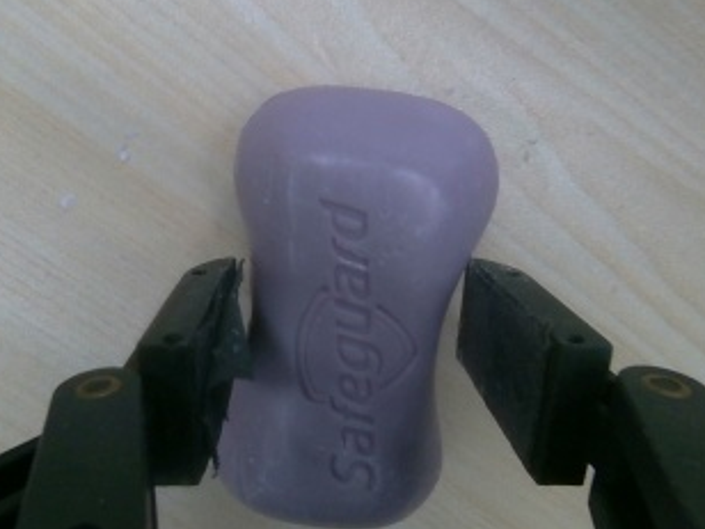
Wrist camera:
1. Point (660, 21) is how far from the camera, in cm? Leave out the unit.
12.4
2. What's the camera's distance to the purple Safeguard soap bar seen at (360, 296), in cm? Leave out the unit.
7.8
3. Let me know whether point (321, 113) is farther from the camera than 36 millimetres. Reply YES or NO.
YES
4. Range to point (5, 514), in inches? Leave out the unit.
2.1
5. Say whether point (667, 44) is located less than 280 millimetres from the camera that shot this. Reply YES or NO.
YES
